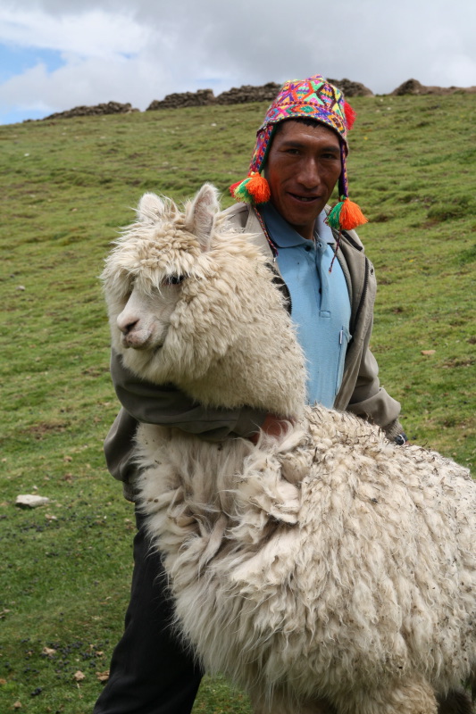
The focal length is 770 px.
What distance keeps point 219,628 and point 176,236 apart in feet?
3.55

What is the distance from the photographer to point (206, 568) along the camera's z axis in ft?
7.06

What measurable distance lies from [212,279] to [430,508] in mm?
919

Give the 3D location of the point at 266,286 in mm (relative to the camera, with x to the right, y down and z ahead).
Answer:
(83, -206, 2242)

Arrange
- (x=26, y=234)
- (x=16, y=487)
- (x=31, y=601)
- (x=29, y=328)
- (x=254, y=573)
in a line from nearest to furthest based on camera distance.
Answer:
(x=254, y=573)
(x=31, y=601)
(x=16, y=487)
(x=29, y=328)
(x=26, y=234)

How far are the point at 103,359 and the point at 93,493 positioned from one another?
171 inches

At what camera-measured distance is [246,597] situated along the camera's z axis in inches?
80.4

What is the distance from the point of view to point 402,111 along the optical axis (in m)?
24.5

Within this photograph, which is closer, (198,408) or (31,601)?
(198,408)

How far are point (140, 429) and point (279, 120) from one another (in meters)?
1.13

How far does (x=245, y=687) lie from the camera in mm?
2311

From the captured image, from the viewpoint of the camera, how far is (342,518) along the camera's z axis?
82.5 inches

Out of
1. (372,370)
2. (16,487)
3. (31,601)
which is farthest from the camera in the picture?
(16,487)

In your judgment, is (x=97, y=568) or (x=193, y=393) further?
(x=97, y=568)

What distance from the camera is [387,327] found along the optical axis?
360 inches

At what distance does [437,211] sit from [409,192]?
6.12 ft

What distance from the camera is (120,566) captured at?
507 cm

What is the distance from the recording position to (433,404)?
6.59 meters

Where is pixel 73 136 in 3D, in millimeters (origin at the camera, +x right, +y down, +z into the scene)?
(-6526, -8778, 30656)

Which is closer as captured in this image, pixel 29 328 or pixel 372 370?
pixel 372 370

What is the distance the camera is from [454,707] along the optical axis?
273 cm

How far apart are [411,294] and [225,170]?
1207 centimetres

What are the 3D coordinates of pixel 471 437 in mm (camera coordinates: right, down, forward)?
(1722, 595, 5680)
